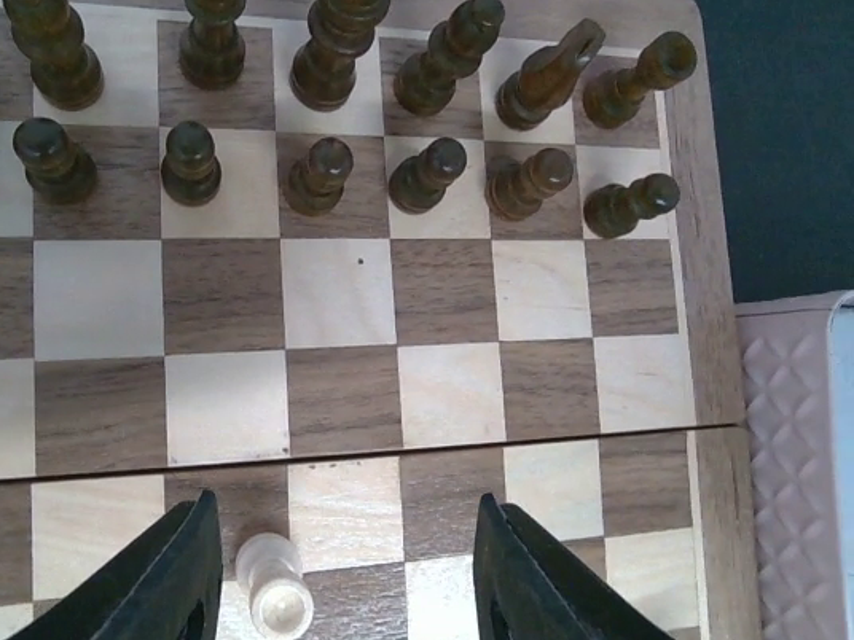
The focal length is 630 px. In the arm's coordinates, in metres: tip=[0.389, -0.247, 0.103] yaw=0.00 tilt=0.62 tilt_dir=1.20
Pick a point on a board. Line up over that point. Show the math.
Board: at (123, 331)
Where the gripper would land: (286, 480)
Error right in the image ≈ -0.041 m
Error up in the image ≈ 0.037 m
Image right, in the arm's axes = (cos(yaw), sin(yaw)) = (cos(0.00), sin(0.00)) = (1.000, 0.000)
Image up, in the arm's axes = (-sin(yaw), cos(yaw)) = (0.000, 1.000)
Move = error right × image right + error up × image up = -0.041 × (1.000, 0.000) + 0.037 × (0.000, 1.000) = (-0.041, 0.037) m
Target = tip + move = (0.389, -0.247) + (-0.041, 0.037) = (0.348, -0.210) m
Distance to move = √((-0.041)² + 0.037²) = 0.055 m
Already lined up (within 0.02 m)? 0.055 ≥ 0.02, so no
